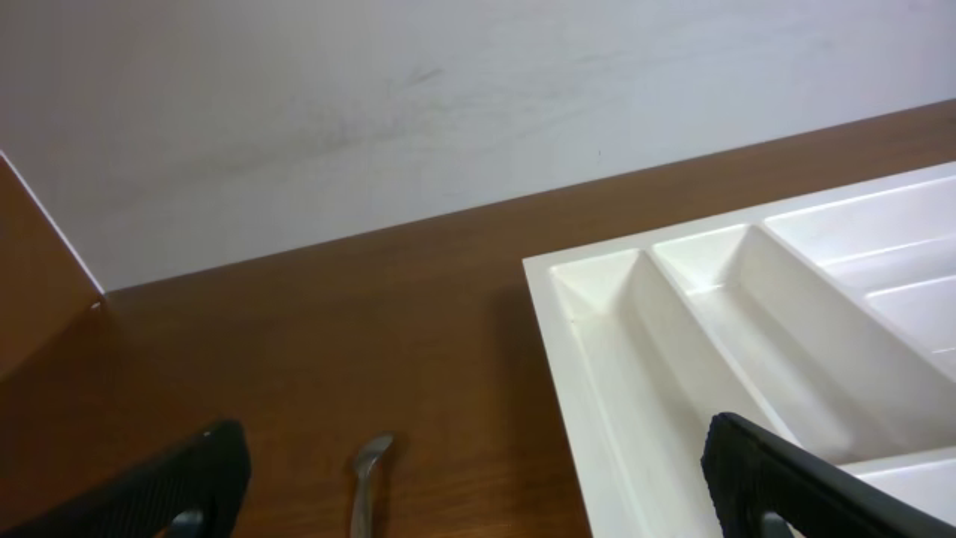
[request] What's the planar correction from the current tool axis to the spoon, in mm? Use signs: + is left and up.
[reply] (+69, -172)
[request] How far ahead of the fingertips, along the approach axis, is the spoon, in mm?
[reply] 162
